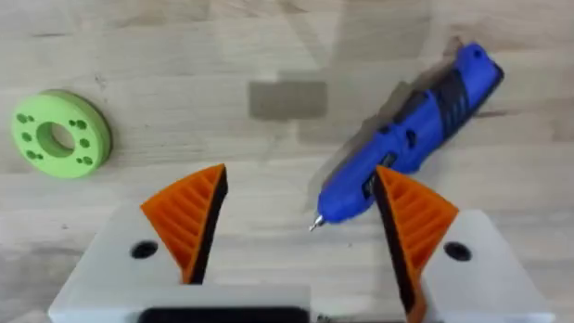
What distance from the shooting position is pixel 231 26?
11.87 inches

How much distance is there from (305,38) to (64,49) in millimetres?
226

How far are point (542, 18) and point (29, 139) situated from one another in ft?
1.630

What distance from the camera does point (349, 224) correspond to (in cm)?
39.8

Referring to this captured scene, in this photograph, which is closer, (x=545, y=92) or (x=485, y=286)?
(x=485, y=286)

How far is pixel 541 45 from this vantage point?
295mm

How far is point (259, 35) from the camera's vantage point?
30.4 cm

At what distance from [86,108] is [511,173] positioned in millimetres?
436

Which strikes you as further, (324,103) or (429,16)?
(324,103)

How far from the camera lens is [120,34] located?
1.018ft

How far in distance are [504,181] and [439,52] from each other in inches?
6.42

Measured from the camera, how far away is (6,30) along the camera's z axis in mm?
313

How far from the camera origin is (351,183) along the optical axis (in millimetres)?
312

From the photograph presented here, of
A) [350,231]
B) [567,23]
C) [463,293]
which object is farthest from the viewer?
[350,231]

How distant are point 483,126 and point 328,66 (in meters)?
0.165

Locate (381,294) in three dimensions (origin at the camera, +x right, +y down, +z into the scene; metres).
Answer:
(0.125, 0.177, 0.452)

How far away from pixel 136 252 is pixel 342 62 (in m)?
0.251

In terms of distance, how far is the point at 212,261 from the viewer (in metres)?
0.436

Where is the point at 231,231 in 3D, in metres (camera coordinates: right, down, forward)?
(-0.067, 0.084, 0.411)

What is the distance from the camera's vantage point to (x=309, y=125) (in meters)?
0.342

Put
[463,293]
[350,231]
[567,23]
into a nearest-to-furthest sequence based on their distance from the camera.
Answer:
[463,293] < [567,23] < [350,231]

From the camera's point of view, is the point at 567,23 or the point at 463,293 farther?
the point at 567,23

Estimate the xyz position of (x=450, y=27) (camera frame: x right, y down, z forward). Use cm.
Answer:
(14.2, -11.7, 29.1)
